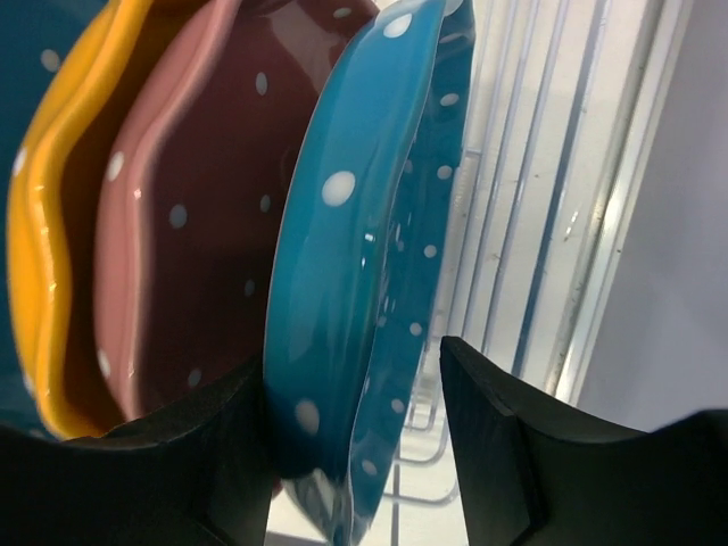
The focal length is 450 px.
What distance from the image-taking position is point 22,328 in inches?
3.88

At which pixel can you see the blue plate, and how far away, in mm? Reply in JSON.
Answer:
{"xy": [352, 263], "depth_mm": 90}

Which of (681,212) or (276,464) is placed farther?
(681,212)

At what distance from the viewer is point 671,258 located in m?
0.254

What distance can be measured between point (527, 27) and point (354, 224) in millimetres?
220

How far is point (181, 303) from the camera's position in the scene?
109 mm

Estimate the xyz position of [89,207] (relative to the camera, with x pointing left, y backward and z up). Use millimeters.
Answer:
(62, -98, 15)

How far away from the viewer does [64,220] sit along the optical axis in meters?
0.093

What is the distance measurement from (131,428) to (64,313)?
3.8 cm

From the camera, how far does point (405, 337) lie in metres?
0.244

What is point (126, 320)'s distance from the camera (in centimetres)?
9.6

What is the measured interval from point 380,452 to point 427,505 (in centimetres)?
13.6

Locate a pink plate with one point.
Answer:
(192,250)

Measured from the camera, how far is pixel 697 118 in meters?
0.249

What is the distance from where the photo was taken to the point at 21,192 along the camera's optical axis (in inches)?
3.62

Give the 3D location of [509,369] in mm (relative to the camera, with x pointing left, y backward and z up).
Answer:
(-90, -288, -60)

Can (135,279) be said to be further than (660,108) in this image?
No

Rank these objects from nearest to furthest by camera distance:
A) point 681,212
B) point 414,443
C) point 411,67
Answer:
1. point 411,67
2. point 681,212
3. point 414,443
